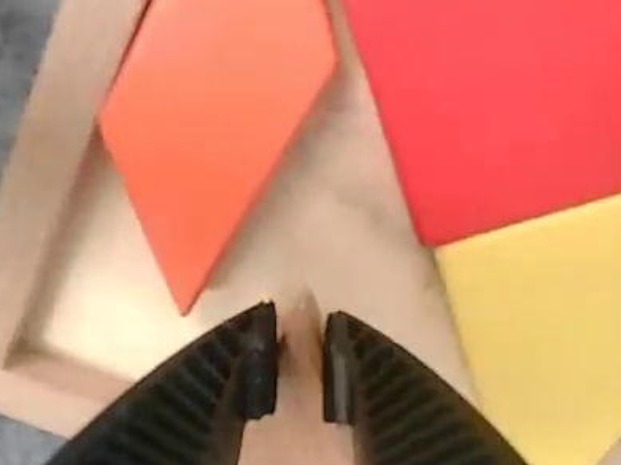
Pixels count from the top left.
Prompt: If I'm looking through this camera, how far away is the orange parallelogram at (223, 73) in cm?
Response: 10.0

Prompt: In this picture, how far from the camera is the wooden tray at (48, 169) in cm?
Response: 11.0

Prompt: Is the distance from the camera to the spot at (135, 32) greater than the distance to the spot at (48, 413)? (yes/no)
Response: No

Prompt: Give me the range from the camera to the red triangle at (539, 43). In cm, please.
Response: 9.5

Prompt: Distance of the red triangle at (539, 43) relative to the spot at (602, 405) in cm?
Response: 6.6

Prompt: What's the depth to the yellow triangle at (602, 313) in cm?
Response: 11.5

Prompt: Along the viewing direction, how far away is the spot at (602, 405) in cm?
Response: 12.3

